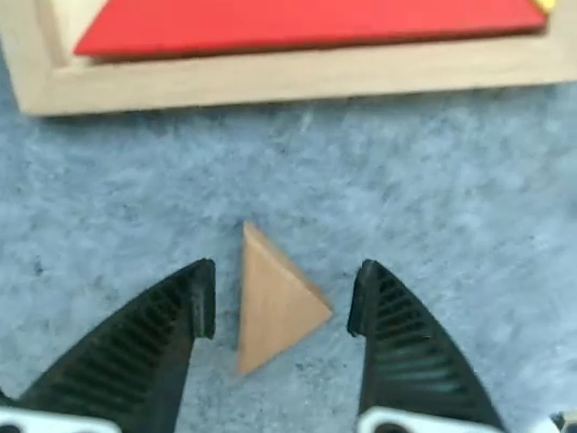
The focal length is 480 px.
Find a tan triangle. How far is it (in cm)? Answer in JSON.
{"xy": [276, 301], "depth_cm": 12.9}
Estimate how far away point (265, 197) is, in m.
0.122
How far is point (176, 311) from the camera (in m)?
0.105
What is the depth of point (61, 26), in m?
0.102
